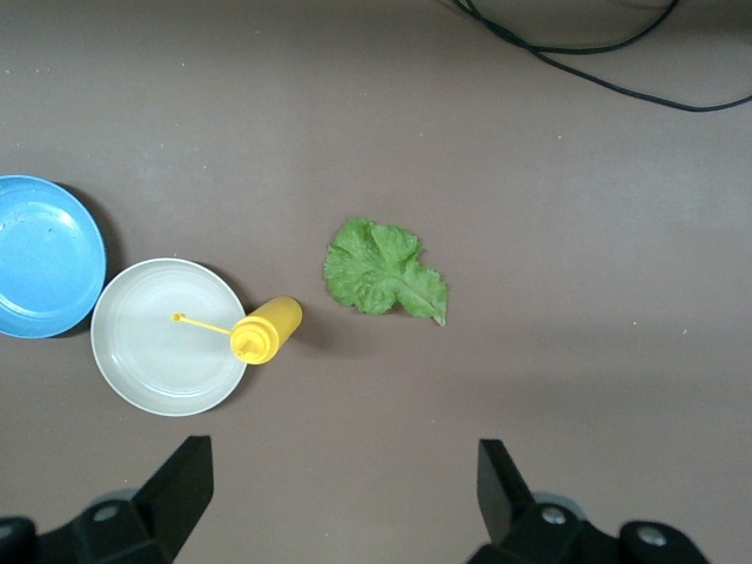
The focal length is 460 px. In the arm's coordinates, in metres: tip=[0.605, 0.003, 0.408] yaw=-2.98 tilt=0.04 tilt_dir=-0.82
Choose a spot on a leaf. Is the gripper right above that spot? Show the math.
Leaf: at (374, 270)
Where the gripper would land: (374, 308)
Gap right in the picture ≈ 0.000 m
Gap up in the picture ≈ 0.045 m
Picture right, in the arm's axes = (cos(yaw), sin(yaw)) = (cos(-2.98), sin(-2.98)) = (-0.987, -0.161)
Picture up, in the arm's axes = (-sin(yaw), cos(yaw)) = (0.161, -0.987)
Move = gap right · picture right + gap up · picture up = 0.000 · (-0.987, -0.161) + 0.045 · (0.161, -0.987) = (0.007, -0.044) m
Target = tip + move = (0.605, 0.003) + (0.007, -0.044) = (0.612, -0.041) m
Length of the move = √(0.007² + (-0.044)²) = 0.045 m
Lined up (within 0.02 m)? 0.045 ≥ 0.02, so no
